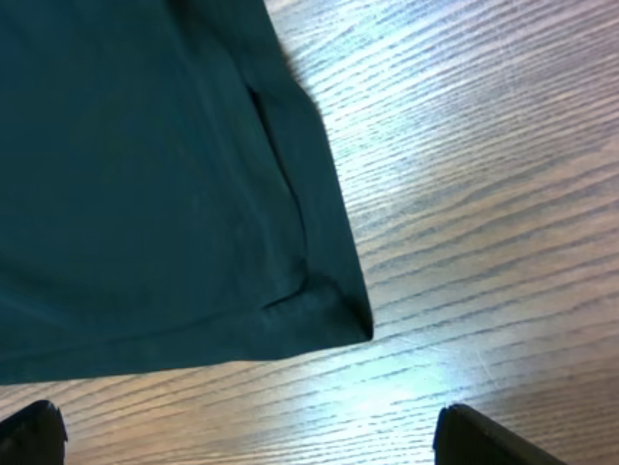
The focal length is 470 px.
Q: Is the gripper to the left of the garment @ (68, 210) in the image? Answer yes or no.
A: no
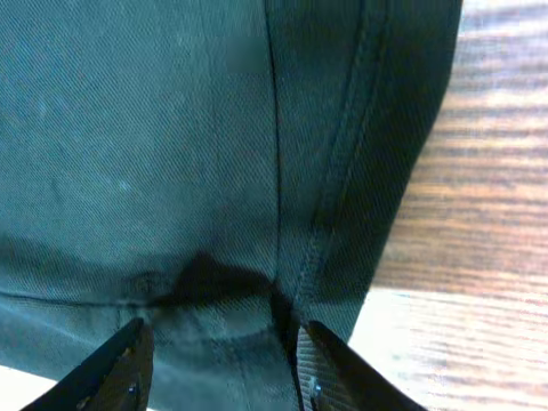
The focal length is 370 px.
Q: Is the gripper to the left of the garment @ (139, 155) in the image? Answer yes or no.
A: no
